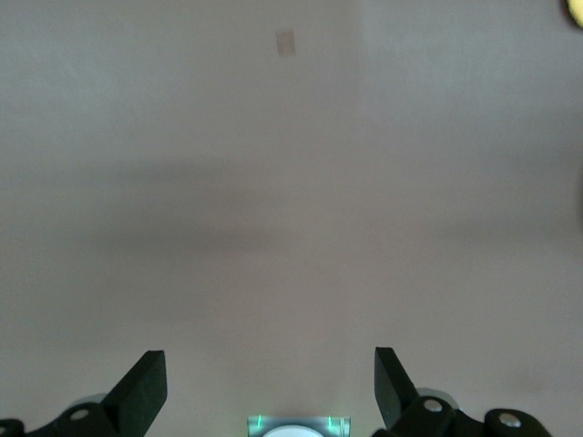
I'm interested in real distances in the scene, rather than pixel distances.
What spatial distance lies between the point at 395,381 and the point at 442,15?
18.98 inches

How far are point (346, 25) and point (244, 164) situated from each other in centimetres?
22.8

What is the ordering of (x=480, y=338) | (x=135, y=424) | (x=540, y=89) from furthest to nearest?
(x=480, y=338)
(x=540, y=89)
(x=135, y=424)

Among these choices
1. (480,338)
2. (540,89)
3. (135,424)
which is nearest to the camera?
(135,424)

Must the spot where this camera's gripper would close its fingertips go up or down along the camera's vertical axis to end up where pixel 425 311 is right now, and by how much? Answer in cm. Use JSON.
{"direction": "down", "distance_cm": 8.5}

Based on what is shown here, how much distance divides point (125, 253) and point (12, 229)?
0.18m

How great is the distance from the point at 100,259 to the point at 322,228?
362 mm

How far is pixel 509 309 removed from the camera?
1.887 ft

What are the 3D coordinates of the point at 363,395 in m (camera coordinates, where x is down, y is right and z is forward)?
(0.315, 0.127, 0.639)

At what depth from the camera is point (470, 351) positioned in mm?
603

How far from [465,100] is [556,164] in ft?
0.55

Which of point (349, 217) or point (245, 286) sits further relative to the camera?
point (245, 286)

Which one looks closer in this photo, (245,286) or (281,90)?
(281,90)

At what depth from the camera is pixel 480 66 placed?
46.4 centimetres

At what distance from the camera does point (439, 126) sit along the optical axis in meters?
0.49

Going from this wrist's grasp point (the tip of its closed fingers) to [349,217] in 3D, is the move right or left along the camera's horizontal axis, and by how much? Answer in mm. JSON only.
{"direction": "right", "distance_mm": 93}

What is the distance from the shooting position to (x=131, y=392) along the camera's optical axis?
0.12 m

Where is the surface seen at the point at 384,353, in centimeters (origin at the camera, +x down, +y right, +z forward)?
(5.2, 3.6, 14.0)

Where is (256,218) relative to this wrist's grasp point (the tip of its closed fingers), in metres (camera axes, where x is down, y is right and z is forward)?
(-0.068, -0.047, 0.373)

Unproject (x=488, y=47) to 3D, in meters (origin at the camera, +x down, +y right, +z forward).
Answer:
(-0.229, 0.254, 0.457)

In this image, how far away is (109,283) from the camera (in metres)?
0.58

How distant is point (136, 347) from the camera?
0.62 metres

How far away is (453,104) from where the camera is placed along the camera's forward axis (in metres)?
0.48

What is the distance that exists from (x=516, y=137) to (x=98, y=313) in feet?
2.33

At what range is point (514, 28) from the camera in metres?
0.45

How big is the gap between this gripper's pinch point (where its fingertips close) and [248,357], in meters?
0.49

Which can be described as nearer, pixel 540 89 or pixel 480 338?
pixel 540 89
